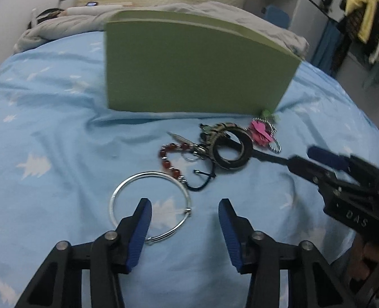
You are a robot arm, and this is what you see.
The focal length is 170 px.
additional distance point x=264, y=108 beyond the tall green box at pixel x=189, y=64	7.6 centimeters
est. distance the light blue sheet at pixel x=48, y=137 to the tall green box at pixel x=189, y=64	17.3 centimeters
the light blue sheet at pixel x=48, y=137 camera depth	14.4 centimeters
